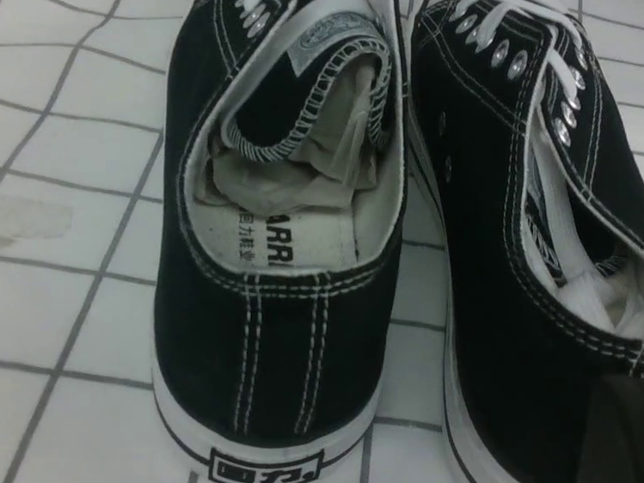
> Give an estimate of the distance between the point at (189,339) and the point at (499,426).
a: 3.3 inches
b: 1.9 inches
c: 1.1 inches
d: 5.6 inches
a
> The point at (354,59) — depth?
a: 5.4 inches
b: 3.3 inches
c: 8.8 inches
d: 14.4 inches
c
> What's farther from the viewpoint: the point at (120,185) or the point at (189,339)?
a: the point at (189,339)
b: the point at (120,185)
b
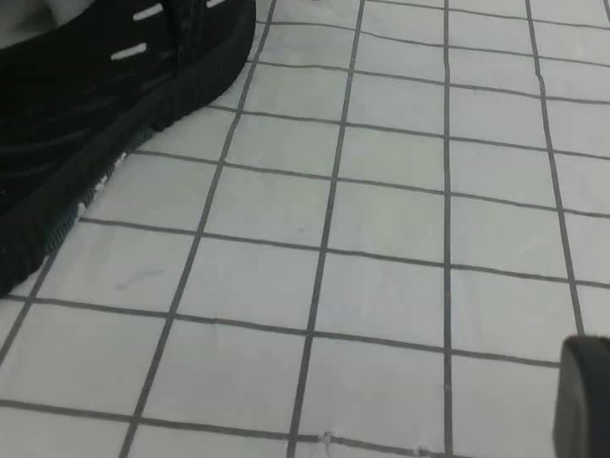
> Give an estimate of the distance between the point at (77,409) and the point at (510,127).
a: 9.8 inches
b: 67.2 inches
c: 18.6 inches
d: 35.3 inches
a
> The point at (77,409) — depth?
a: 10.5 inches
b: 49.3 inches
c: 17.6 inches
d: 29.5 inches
a
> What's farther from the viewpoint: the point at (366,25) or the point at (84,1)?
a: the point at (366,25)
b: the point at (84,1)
a
